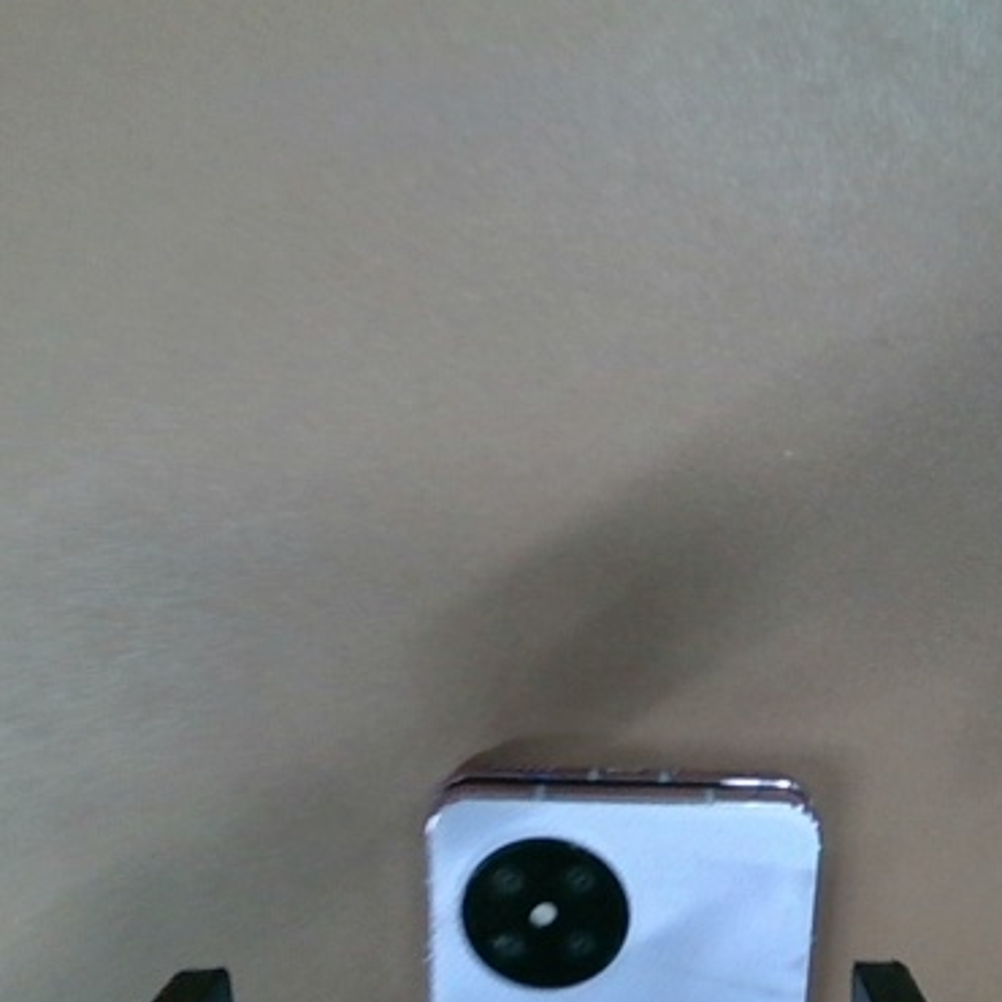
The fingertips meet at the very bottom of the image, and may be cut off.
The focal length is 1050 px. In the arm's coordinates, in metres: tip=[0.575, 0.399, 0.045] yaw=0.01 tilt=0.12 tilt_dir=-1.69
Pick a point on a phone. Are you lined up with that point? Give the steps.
Phone: at (621, 911)
Where the gripper would land: (554, 894)
Gap right in the picture ~ 0.012 m
Gap up in the picture ~ -0.004 m
Picture right, in the arm's axes = (cos(yaw), sin(yaw)) = (cos(0.01), sin(0.01)) = (1.000, 0.010)
Picture up, in the arm's axes = (-sin(yaw), cos(yaw)) = (-0.010, 1.000)
Move = gap right * picture right + gap up * picture up = 0.012 * (1.000, 0.010) + (-0.004) * (-0.010, 1.000) = (0.012, -0.004) m
Target = tip + move = (0.575, 0.399) + (0.012, -0.004) = (0.587, 0.395) m
Length of the move = sqrt(0.012**2 + (-0.004)**2) = 0.013 m
Lined up (within 0.02 m)? 0.013 < 0.02, so yes
